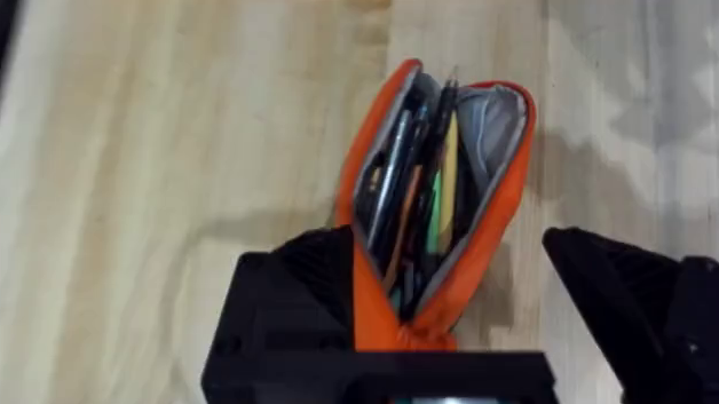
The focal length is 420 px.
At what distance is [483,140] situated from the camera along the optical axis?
295 millimetres

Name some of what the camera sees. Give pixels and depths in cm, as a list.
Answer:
- pens (410, 191): 30.1 cm
- open pouch (495, 213): 25.2 cm

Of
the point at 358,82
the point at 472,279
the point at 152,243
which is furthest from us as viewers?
the point at 358,82

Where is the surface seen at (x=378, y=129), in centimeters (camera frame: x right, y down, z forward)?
(1.3, -4.9, 28.1)

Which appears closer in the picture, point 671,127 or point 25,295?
point 25,295

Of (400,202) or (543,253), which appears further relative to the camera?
(543,253)

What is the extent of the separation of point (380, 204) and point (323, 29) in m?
0.170

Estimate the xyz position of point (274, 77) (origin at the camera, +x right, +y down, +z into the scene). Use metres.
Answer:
(-0.072, -0.105, 0.352)

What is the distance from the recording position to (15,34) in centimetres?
35.2

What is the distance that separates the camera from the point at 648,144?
35.2 cm

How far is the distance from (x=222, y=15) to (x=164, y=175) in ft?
0.483

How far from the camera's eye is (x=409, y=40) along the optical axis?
1.186ft

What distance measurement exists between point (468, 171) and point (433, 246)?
0.062 m

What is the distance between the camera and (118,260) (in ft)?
1.063

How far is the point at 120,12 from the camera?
35.7 cm

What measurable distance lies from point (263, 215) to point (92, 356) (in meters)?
0.166

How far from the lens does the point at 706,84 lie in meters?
0.363

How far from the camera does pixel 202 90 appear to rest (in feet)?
1.142
